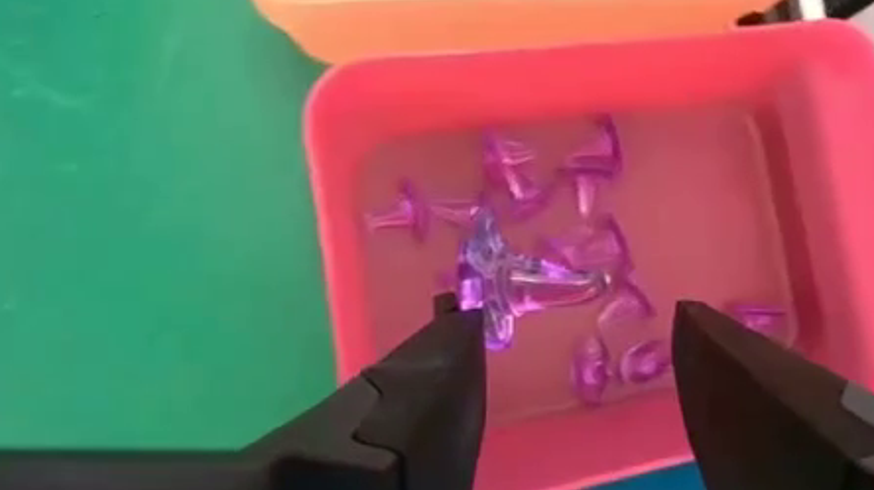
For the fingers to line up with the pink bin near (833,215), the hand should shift 10.4cm to the right.
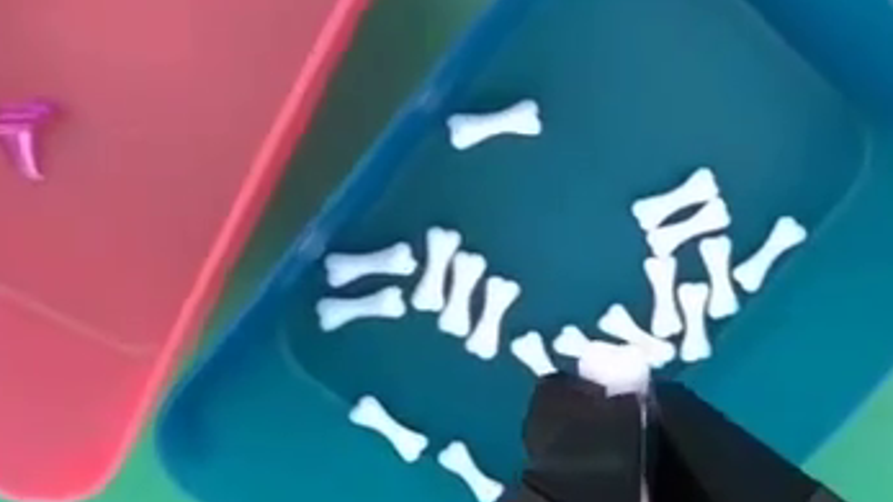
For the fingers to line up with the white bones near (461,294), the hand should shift 3.8cm to the left.
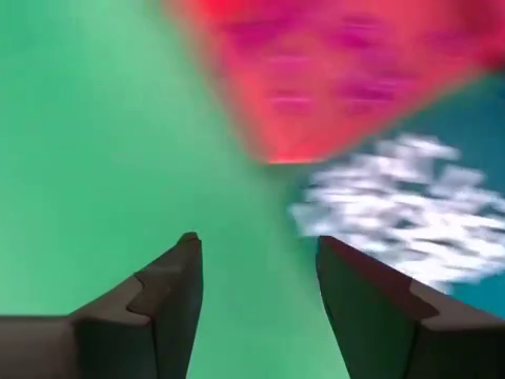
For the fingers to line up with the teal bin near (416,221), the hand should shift 12.4cm to the right.
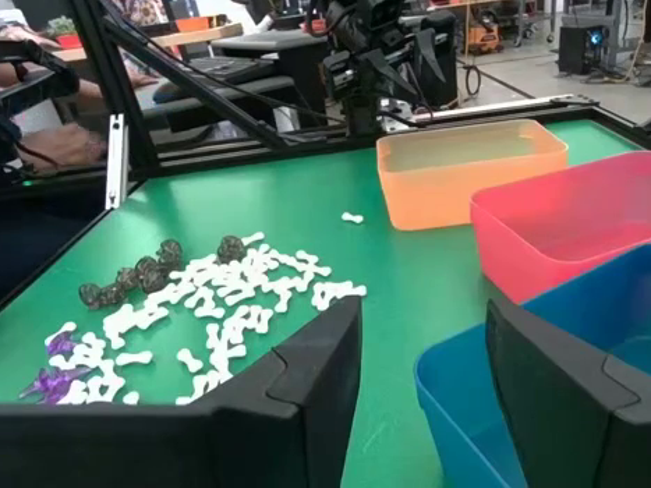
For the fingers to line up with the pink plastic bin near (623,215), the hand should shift 21.0cm to the right.
